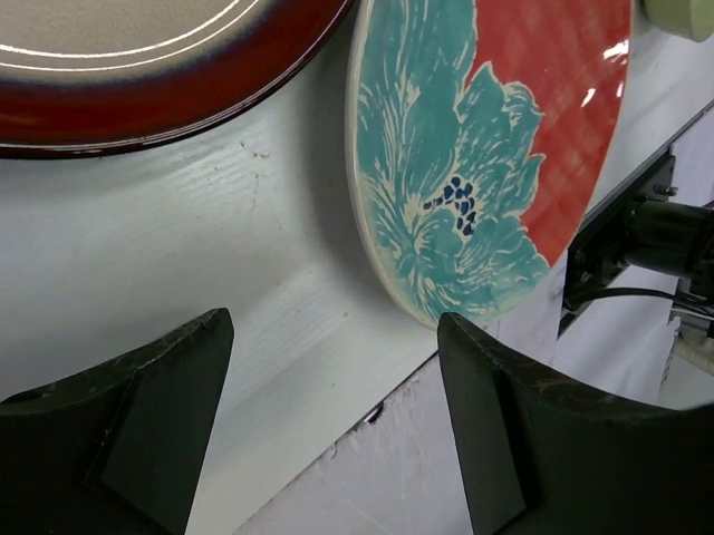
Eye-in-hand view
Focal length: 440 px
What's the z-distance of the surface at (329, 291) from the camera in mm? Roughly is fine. Somewhere near 197 millimeters.
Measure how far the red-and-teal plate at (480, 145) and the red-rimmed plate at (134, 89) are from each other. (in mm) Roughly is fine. Roughly 163 millimeters in a straight line.
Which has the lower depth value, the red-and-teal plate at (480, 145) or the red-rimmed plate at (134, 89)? The red-rimmed plate, it seems.
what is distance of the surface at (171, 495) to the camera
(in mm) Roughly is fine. 104 millimeters, roughly.
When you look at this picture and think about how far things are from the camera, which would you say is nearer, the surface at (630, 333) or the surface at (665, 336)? The surface at (630, 333), by the look of it.
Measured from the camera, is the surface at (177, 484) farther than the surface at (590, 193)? no
